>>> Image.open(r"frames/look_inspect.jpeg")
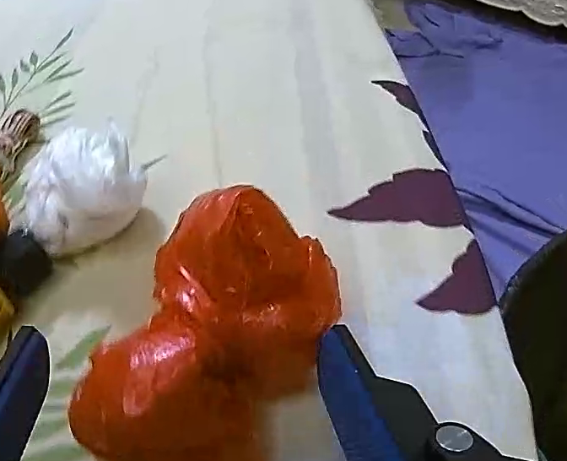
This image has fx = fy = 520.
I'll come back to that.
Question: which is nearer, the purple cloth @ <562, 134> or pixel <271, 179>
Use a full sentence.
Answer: Between the purple cloth @ <562, 134> and pixel <271, 179>, the one closer to the camera is pixel <271, 179>.

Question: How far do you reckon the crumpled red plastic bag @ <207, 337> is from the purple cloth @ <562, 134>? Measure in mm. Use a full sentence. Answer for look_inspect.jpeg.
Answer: Measured in 3D, the distance from the crumpled red plastic bag @ <207, 337> to the purple cloth @ <562, 134> is 1272 mm.

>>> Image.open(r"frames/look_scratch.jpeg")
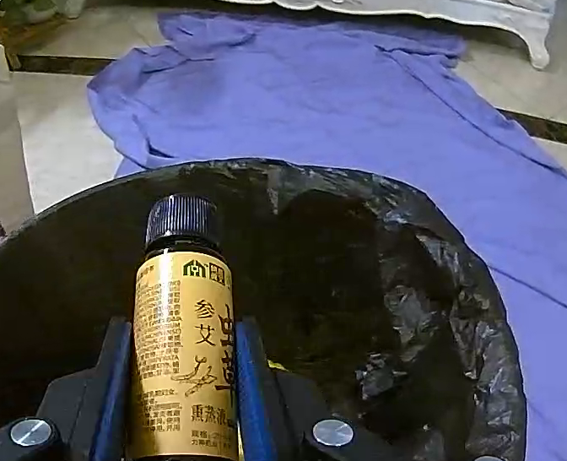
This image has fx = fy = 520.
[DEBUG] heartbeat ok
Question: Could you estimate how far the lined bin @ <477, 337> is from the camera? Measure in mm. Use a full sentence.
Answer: The distance from the camera to the lined bin @ <477, 337> is 227 mm.

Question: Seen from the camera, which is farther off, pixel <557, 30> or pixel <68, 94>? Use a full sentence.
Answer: Of pixel <557, 30> and pixel <68, 94>, the more remote from the camera is pixel <557, 30>.

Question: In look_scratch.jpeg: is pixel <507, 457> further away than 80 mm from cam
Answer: Yes

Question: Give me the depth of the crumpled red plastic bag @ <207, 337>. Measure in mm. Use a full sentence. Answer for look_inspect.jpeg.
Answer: The camera's distance to the crumpled red plastic bag @ <207, 337> comes out to 114 mm.

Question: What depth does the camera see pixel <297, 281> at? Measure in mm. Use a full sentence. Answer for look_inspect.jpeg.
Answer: The camera is separated from pixel <297, 281> by 123 mm.

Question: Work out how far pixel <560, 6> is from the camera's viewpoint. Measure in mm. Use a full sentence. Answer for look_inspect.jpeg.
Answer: Pixel <560, 6> is at a depth of 1307 mm.

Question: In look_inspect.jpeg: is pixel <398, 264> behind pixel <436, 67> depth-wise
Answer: No

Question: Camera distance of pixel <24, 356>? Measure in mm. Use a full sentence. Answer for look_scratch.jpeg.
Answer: The camera is separated from pixel <24, 356> by 258 mm.

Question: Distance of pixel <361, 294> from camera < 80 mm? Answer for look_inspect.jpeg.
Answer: No

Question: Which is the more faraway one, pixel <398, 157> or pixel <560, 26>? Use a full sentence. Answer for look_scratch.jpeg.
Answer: Checking pixel <398, 157> against pixel <560, 26>, the farther from the camera turns out to be pixel <560, 26>.

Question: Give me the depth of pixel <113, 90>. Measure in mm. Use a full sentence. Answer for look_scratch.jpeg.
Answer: Relative to the camera, pixel <113, 90> sits at a depth of 1312 mm.

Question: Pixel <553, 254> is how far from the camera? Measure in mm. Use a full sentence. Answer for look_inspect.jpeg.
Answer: The photo places pixel <553, 254> at a depth of 255 mm.

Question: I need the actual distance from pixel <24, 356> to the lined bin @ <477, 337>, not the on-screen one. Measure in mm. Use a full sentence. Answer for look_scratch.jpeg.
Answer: The lined bin @ <477, 337> lies at a distance from pixel <24, 356> of about 235 mm.

